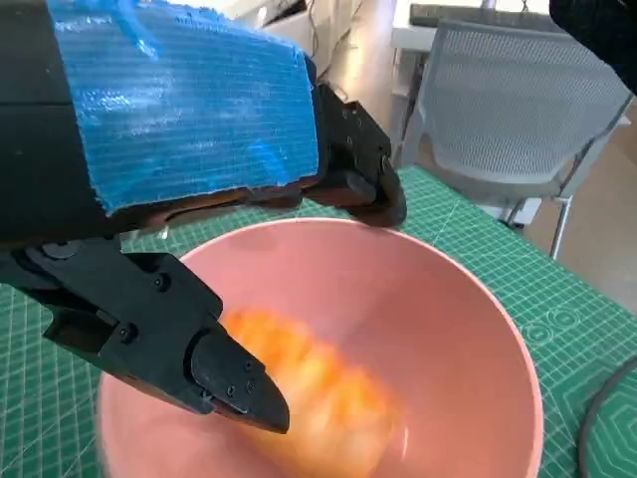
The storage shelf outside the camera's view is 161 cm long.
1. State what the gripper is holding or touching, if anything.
Nothing clearly held; its open fingers are at the bowl.
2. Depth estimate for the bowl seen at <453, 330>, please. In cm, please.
22.9 centimeters
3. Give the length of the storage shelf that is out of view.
The storage shelf is 161 cm long.
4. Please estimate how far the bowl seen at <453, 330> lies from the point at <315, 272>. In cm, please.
9.8 centimeters
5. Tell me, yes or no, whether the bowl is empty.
No, there is an orange-yellow item in it.
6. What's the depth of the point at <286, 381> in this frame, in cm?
20.8 centimeters
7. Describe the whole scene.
A black gripper with blue tape on it reaches over a pink bowl that has a blurry orange-yellow item inside. The bowl sits on a green mat with a printed grid, and a dark cable lies at the right. A grey mesh-backed chair stands on the floor behind the table.
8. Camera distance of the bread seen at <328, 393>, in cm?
20.6 centimeters
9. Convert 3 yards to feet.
9 feet
